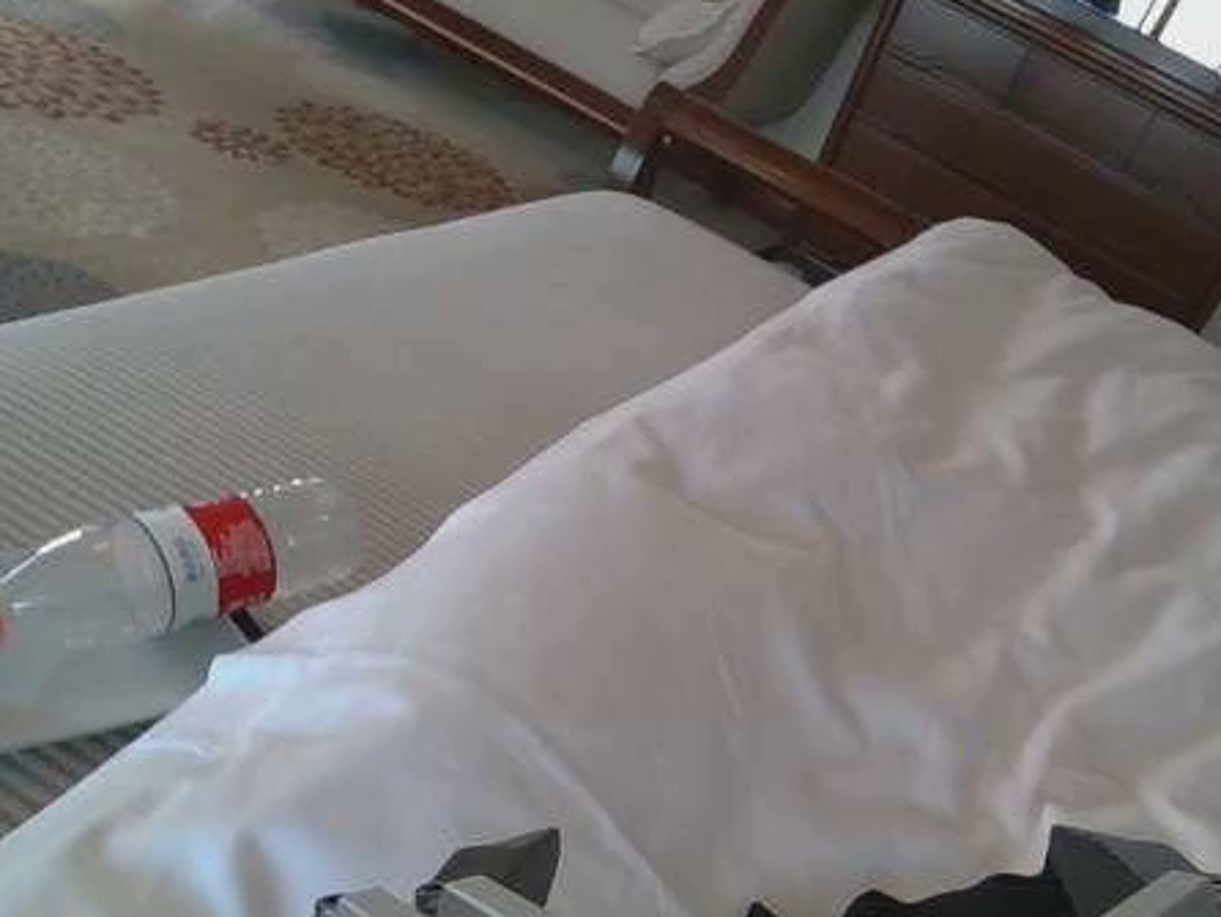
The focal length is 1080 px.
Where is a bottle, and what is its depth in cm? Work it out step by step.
Location: (151, 573)
Edges: (130, 515), (161, 631)
Apparent span = √((161 - 130)² + (631 - 515)²) = 120 px
True span ≈ 6.0 cm
Depth = focal length · true span / apparent span = 1080 · 6.0 / 120 = 54.0 cm
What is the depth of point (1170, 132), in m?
2.672
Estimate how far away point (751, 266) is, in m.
1.559
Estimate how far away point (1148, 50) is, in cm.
298.5
